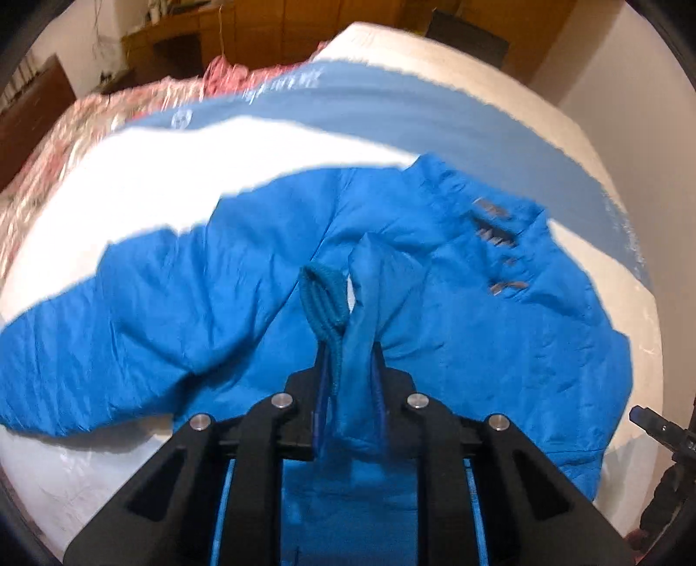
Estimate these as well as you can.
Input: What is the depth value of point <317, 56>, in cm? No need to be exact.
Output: roughly 39 centimetres
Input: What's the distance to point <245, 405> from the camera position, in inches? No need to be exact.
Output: roughly 6 inches
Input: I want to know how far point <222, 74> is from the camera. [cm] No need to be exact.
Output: roughly 66 centimetres
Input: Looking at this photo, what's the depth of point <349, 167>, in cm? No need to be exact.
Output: roughly 23 centimetres
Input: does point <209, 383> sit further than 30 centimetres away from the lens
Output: no
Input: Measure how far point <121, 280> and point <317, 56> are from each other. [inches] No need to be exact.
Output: roughly 21 inches
